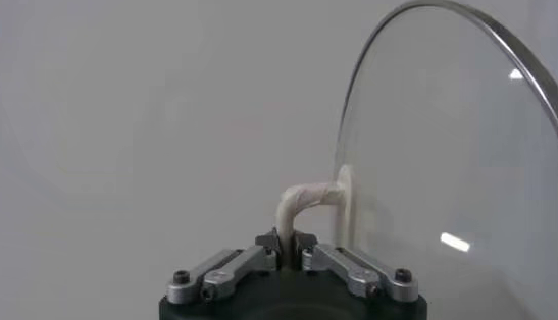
Prompt: Which one is more in the foreground, the point at (224, 29) or the point at (66, 228)?
Response: Should be the point at (224, 29).

Prompt: Can you tell if the point at (272, 150) is more than 1300 millimetres away from the camera? Write 1 for yes and 0 for no.
Response: 0

Prompt: Tell me the distance between the camera and the point at (197, 168). [mm] Roughly is fine.
Response: It's about 593 millimetres away.

Prompt: Camera distance of the point at (313, 63), in mm? Roughly is fine.
Response: 538 millimetres or so.

Prompt: Tell me the distance from the viewpoint to the point at (24, 148). [mm] Roughly is fine.
Response: 624 millimetres or so.

Prompt: What is the depth value of the point at (535, 20), in mm? Roughly is fine.
Response: I'd estimate 513 millimetres.

Prompt: how far is the point at (224, 29) from the point at (535, 20) in real life
[mm] Roughly is fine.
Response: I get 473 millimetres.

Prompt: What's the straight distance from the point at (272, 150) over to the point at (66, 228), in mm? Roughly is fine.
Response: Just about 446 millimetres.

